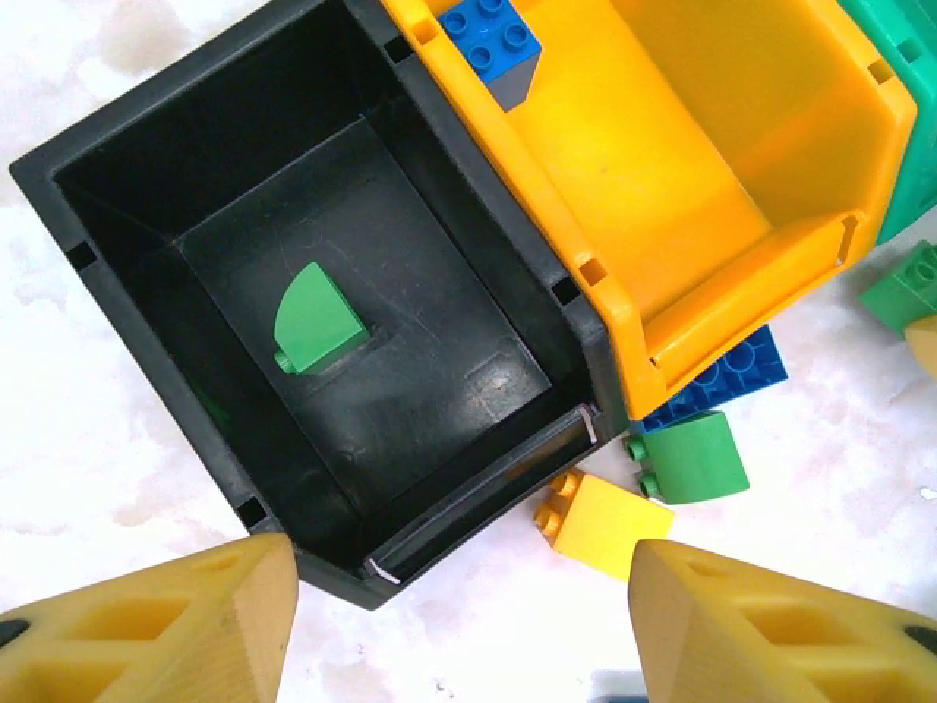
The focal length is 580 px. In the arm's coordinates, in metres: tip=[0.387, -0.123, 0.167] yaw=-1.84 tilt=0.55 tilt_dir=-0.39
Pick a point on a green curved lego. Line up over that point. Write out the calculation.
Green curved lego: pixel (315, 322)
Spot straight below the gripper: (436, 475)
Offset right in the image ~ -0.046 m
Offset up in the image ~ 0.058 m
Image right, in the arm's axes = (cos(yaw), sin(yaw)) = (cos(-1.84), sin(-1.84)) = (-0.266, -0.964)
Image up, in the arm's axes = (-sin(yaw), cos(yaw)) = (0.964, -0.266)
Move = offset right * image right + offset up * image up = -0.046 * (-0.266, -0.964) + 0.058 * (0.964, -0.266) = (0.068, 0.029) m
Goal = tip + move = (0.387, -0.123) + (0.068, 0.029) = (0.455, -0.094) m
Distance to move = sqrt(0.068**2 + 0.029**2) = 0.074 m
Lined up already (within 0.02 m)? 0.074 >= 0.02, so no
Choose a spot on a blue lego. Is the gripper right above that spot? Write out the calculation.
Blue lego: pixel (491, 32)
Spot straight below the gripper: (436, 475)
Offset right in the image ~ 0.018 m
Offset up in the image ~ 0.166 m
Image right, in the arm's axes = (cos(yaw), sin(yaw)) = (cos(-1.84), sin(-1.84)) = (-0.266, -0.964)
Image up, in the arm's axes = (-sin(yaw), cos(yaw)) = (0.964, -0.266)
Move = offset right * image right + offset up * image up = 0.018 * (-0.266, -0.964) + 0.166 * (0.964, -0.266) = (0.155, -0.062) m
Goal = tip + move = (0.387, -0.123) + (0.155, -0.062) = (0.542, -0.185) m
Distance to move = sqrt(0.155**2 + (-0.062)**2) = 0.167 m
Lined up (within 0.02 m)? 0.167 >= 0.02, so no
